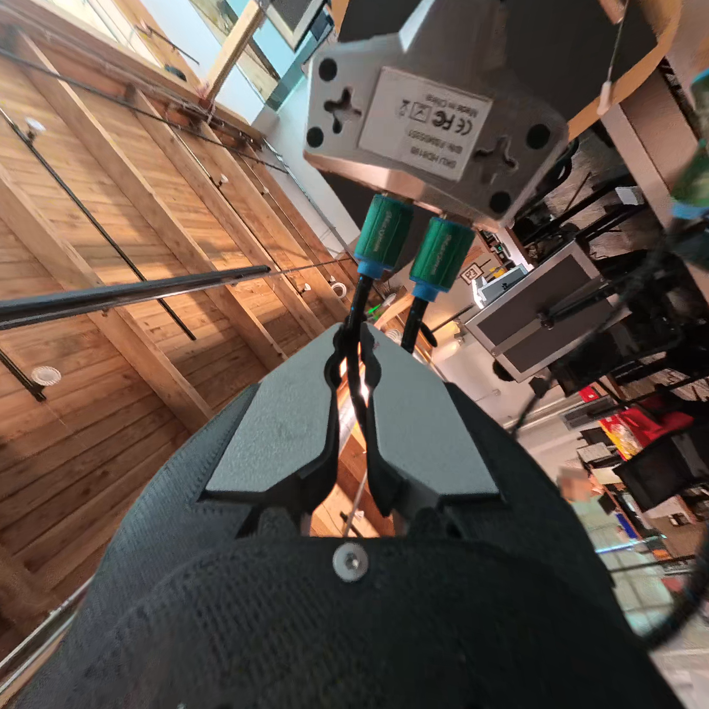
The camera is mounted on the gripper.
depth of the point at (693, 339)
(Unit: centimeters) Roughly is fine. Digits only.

195

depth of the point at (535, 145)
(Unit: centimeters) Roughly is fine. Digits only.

9

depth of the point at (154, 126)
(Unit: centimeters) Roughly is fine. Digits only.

425

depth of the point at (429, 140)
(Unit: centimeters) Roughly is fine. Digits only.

10

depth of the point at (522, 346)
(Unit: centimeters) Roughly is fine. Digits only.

81

